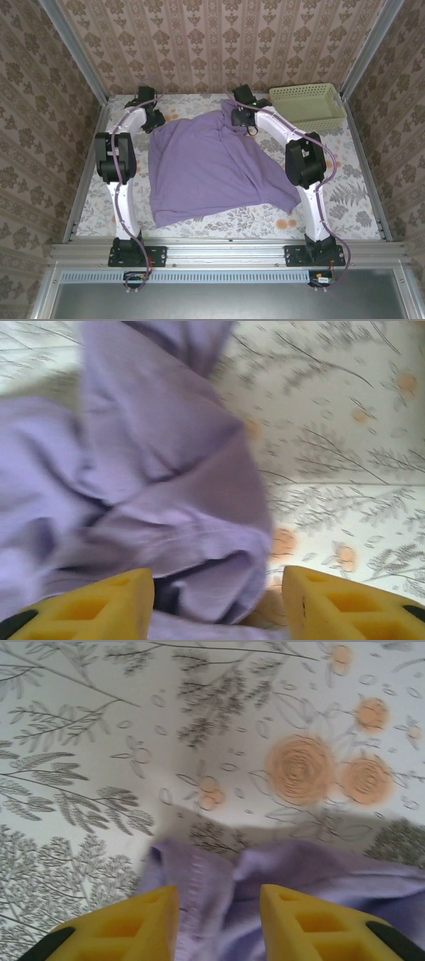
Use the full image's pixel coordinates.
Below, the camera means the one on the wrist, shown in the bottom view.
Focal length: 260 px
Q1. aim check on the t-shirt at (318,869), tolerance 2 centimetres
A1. no

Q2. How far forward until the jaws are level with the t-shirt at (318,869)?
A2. 2.9 centimetres

